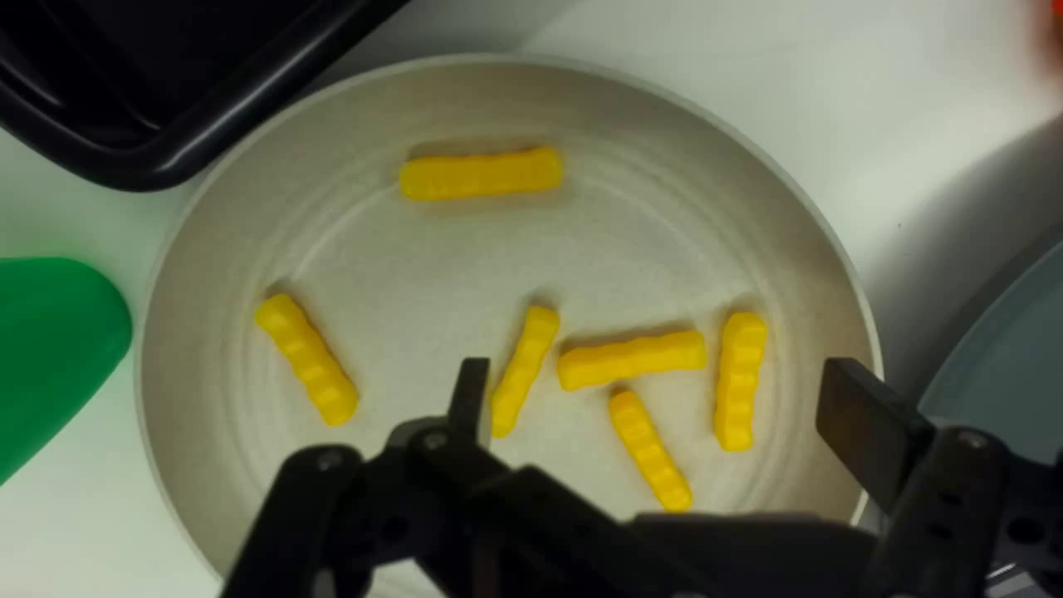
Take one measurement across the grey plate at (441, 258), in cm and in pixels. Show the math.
Real size: about 23.5 cm
Opposite edges: (143, 335), (854, 270)
Apparent size = sqrt((854 - 143)^2 + (335 - 270)^2) = 714 px
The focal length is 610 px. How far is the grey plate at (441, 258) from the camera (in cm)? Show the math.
Distance = focal length * real size / apparent size = 610 * 23.5 / 714 = 20.1 cm
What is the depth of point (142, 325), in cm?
20.9
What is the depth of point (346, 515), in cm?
9.9
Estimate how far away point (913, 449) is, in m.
0.121
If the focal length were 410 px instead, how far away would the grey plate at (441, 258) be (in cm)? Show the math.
Distance = focal length * real size / apparent size = 410 * 23.5 / 714 = 13.5 cm
